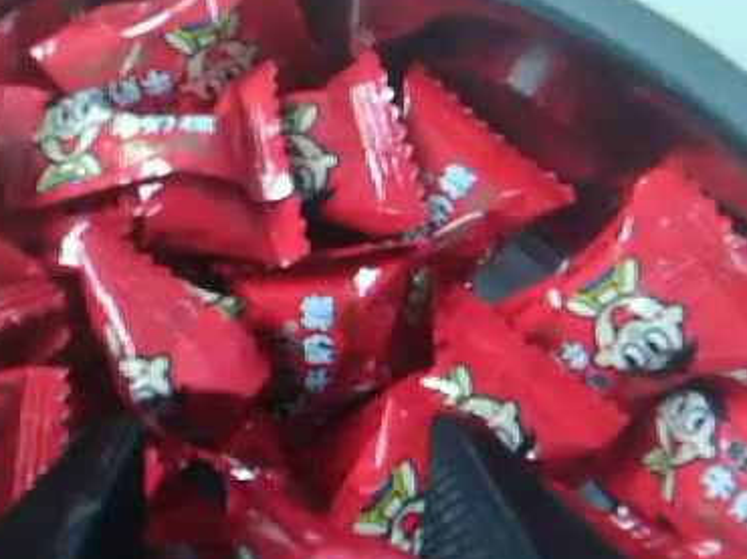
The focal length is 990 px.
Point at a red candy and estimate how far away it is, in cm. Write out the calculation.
Location: (665, 303)
Endpoints: (593, 386), (746, 246)
Size in the image = sqrt((746 - 593)^2 + (386 - 246)^2) = 207 px
True size: about 2.6 cm
Depth = focal length * true size / size in the image = 990 * 2.6 / 207 = 12.4 cm
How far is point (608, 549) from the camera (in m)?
0.09
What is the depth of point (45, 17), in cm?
14.7
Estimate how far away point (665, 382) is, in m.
0.13
